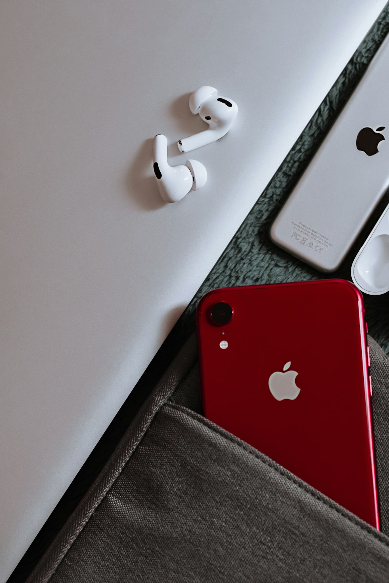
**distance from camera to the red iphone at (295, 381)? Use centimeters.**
26.2 cm

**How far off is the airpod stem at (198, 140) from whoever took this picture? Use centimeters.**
25.2 cm

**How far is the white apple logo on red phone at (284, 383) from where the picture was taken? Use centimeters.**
26.3 cm

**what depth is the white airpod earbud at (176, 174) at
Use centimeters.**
24.7 cm

